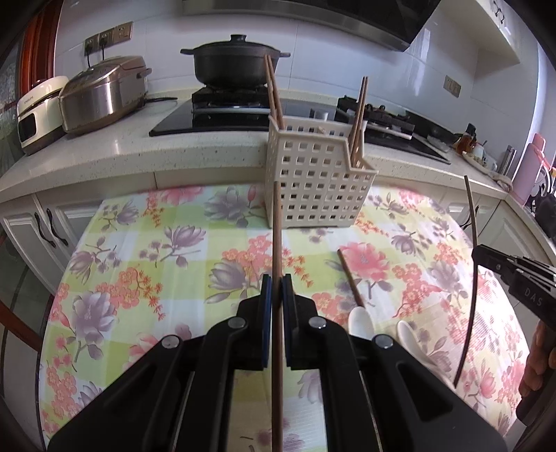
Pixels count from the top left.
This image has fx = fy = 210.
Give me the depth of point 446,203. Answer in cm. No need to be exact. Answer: 53 centimeters
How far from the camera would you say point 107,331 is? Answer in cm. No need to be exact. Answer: 16 centimeters
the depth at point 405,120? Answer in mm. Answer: 539 millimeters
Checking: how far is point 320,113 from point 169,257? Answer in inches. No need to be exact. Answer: 15 inches
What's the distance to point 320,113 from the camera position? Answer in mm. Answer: 395 millimeters
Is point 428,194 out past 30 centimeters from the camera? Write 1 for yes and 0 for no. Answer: 1
